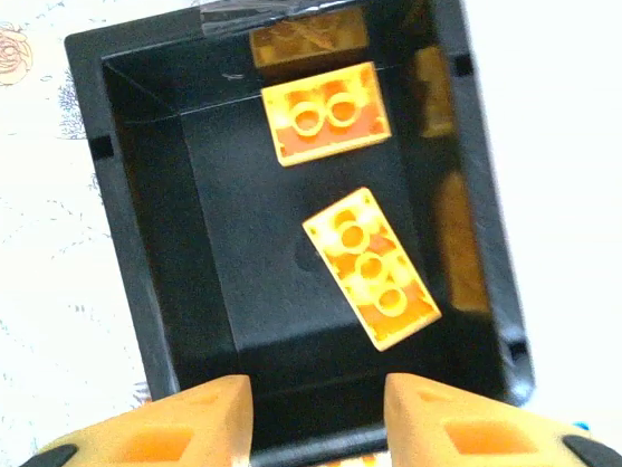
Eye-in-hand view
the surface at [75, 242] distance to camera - 21.3 cm
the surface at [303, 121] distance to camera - 18.5 cm
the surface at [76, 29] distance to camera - 20.5 cm
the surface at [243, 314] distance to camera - 21.1 cm
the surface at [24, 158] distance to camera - 21.0 cm
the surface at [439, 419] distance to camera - 7.0 cm
